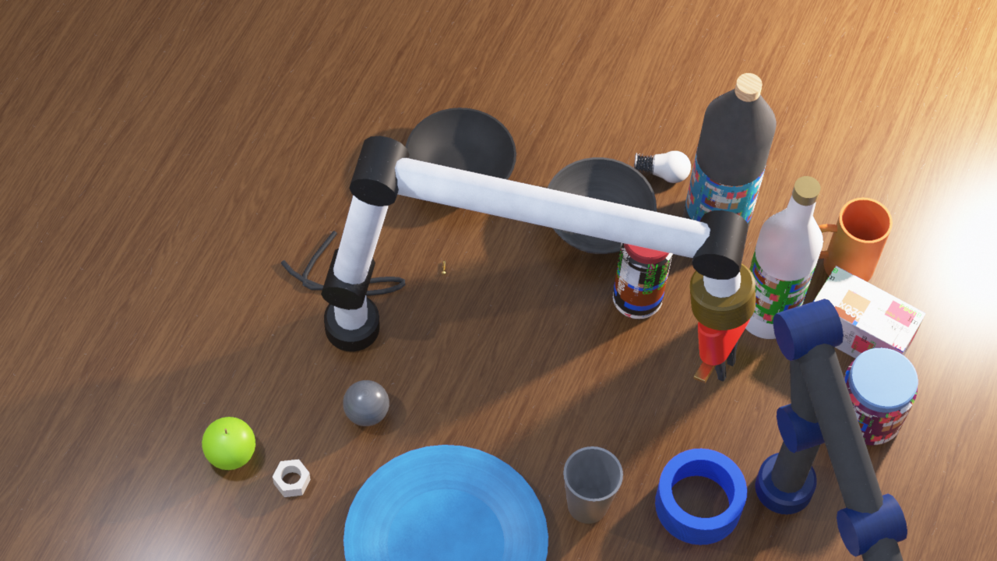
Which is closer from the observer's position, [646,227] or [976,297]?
[646,227]

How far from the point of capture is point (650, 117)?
258.0 cm

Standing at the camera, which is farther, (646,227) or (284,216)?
(284,216)

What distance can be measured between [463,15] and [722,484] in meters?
0.784

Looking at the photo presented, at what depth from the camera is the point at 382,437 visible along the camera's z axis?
2.331 metres

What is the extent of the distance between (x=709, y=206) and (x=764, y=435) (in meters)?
0.297

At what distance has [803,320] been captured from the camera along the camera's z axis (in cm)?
204.2

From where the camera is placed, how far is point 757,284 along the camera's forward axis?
2.325 metres

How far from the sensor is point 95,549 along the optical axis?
7.374 ft

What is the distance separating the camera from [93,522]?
226.5cm

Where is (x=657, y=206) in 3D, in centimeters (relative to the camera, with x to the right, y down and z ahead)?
(21.1, -9.9, 250.9)

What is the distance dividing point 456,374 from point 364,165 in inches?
16.63

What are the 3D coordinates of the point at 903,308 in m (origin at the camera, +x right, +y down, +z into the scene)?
(0.505, 0.035, 2.360)

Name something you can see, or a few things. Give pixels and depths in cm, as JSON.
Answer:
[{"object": "box", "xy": [870, 315], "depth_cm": 235.3}]

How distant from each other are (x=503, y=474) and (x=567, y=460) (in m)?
0.107

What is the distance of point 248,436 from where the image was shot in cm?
227.3

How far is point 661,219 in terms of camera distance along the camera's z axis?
81.23 inches

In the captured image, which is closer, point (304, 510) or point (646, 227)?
point (646, 227)
